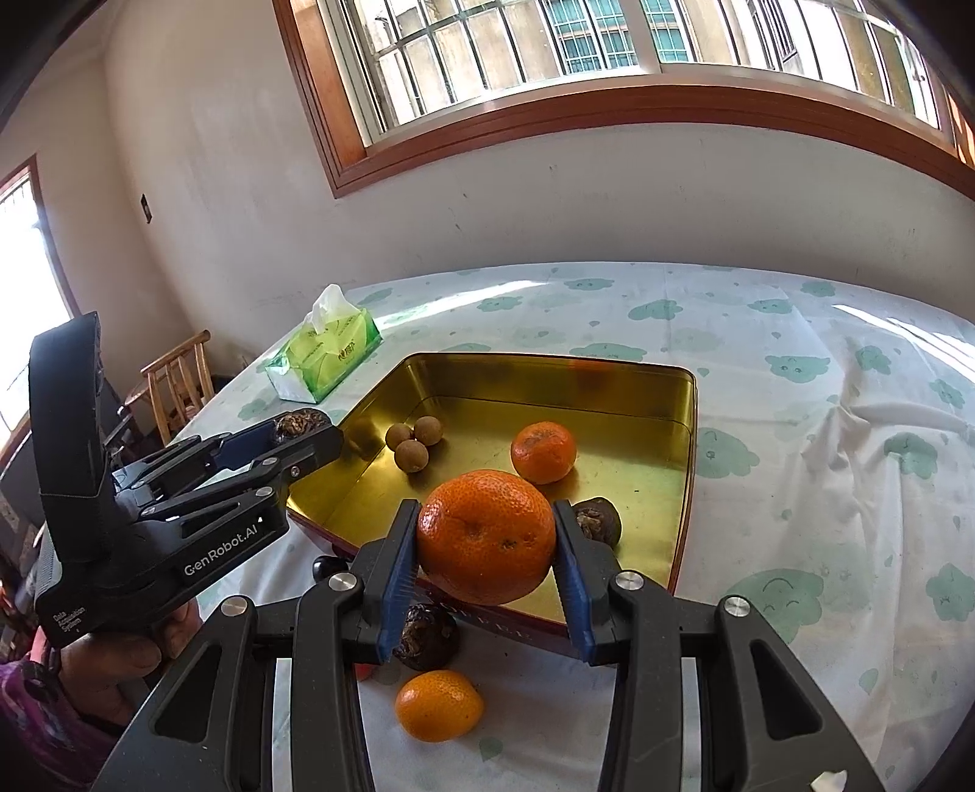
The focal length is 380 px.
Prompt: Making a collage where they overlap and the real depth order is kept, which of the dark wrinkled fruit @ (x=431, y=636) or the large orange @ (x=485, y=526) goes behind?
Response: The dark wrinkled fruit.

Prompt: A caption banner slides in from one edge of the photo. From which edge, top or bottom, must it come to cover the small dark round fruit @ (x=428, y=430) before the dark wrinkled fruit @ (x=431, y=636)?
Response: Top.

